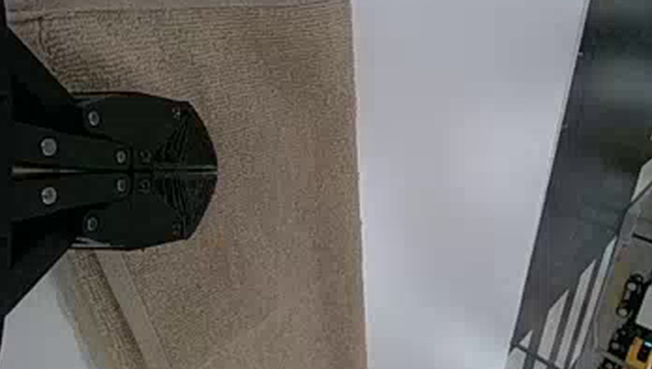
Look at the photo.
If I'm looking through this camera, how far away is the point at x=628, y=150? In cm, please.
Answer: 461.0 centimetres.
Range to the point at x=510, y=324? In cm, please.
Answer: 65.1 centimetres.
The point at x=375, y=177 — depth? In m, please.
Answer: 0.337 metres.
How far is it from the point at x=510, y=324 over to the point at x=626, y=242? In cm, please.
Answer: 690.4 centimetres.
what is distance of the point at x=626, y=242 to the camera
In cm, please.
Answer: 596.7 centimetres.
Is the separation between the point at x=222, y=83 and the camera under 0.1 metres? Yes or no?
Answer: No.
